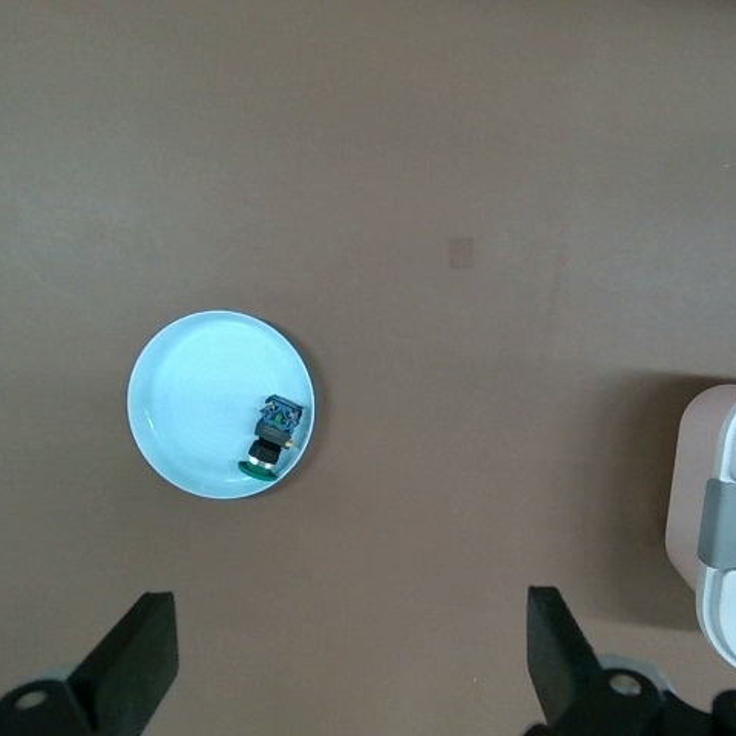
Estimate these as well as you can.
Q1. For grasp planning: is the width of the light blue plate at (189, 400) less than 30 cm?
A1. Yes

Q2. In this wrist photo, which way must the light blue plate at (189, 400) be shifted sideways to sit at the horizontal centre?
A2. Right

